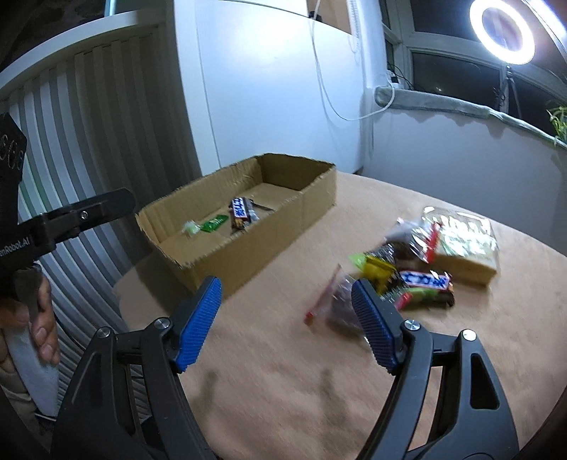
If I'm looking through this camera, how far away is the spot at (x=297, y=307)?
190 mm.
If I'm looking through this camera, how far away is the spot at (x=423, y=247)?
174 mm.
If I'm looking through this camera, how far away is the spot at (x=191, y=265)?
160 mm.
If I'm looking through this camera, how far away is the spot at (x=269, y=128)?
412 mm.
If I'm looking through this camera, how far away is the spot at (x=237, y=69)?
304 mm.
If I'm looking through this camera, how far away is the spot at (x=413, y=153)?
651 mm.
